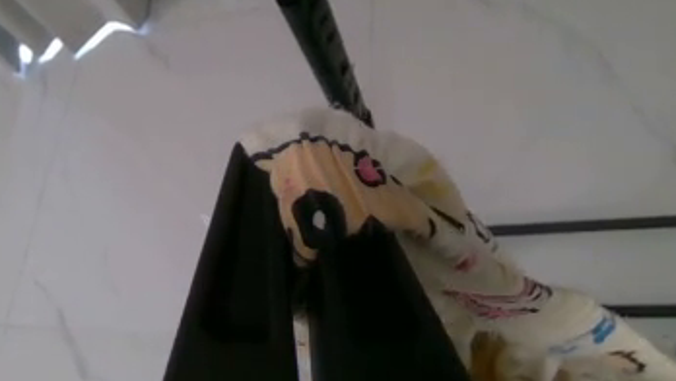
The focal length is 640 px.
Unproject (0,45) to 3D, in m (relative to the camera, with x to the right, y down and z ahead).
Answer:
(-0.910, -0.392, 1.572)

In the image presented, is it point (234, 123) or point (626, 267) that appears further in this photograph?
point (234, 123)

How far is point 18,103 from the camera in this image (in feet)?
5.163

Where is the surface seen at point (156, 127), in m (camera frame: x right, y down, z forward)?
(-0.427, -0.148, 1.437)

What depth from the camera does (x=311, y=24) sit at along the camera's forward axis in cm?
48.0

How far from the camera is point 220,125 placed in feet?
4.578

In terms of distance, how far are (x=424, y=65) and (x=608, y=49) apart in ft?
1.093

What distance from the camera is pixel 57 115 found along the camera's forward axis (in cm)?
152.5

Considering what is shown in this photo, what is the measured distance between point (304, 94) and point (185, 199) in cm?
34.4

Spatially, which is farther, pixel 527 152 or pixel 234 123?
pixel 234 123

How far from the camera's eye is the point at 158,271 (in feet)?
4.197

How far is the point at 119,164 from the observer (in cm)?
141.8

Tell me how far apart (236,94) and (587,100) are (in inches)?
27.97

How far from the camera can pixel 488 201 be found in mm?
1186

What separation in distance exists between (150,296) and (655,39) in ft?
3.527

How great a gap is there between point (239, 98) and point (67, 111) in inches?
18.85

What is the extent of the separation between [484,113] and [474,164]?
109mm

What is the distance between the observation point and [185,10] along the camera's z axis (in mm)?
1567

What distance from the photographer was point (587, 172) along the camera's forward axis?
1.171 m

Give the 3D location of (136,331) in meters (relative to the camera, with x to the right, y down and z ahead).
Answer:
(-0.404, 0.286, 1.236)

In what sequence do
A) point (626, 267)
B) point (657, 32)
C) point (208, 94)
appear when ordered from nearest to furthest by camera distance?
point (626, 267) < point (657, 32) < point (208, 94)

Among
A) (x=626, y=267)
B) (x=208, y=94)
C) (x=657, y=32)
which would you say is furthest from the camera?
(x=208, y=94)

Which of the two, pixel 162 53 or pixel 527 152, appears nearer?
pixel 527 152
